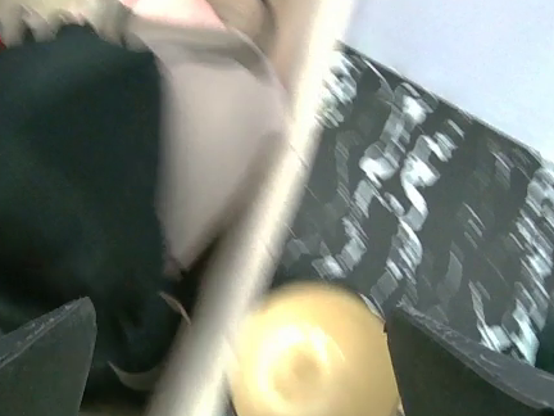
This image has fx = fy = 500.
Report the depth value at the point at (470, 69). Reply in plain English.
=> From the lens, the point at (470, 69) is about 45.3 cm away.
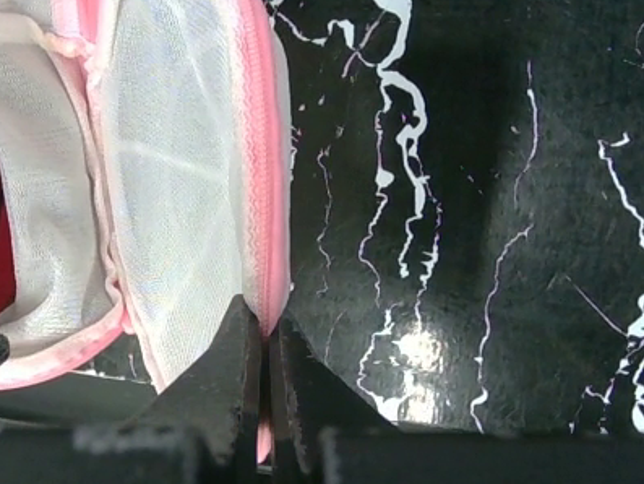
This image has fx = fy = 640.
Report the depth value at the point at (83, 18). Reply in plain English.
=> From the lens, the point at (83, 18) is about 21.2 cm away.
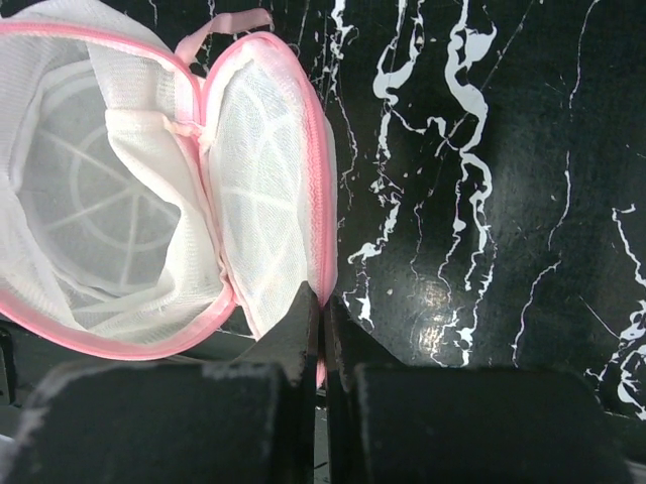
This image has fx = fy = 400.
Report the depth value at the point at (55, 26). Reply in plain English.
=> From the lens, the point at (55, 26) is about 17.7 cm away.
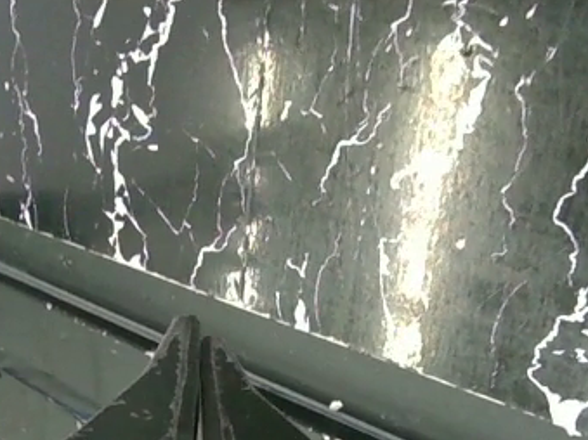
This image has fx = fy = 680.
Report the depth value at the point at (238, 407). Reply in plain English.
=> From the lens, the point at (238, 407) is about 9.4 cm away.
